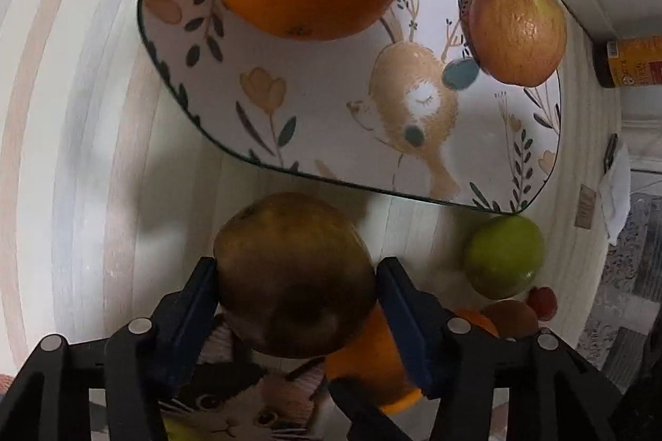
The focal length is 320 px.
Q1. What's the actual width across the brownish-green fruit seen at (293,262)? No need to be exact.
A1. about 0.05m

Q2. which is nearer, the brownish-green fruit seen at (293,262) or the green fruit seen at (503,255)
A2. the brownish-green fruit

